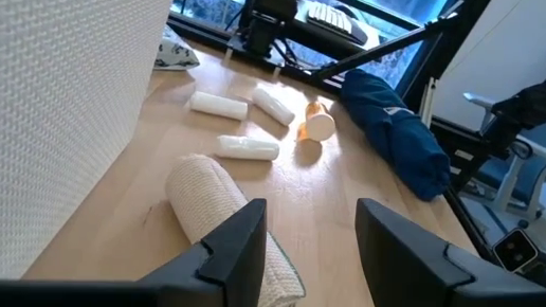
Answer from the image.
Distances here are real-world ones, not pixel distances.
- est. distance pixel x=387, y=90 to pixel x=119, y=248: 56.5 centimetres.
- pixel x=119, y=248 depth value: 26.4 centimetres.
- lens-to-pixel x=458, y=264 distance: 6.3 centimetres.
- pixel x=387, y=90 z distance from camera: 66.8 centimetres.
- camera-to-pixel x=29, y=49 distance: 13.2 centimetres.
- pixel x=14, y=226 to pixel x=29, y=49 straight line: 10.3 centimetres.
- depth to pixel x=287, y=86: 71.3 centimetres.
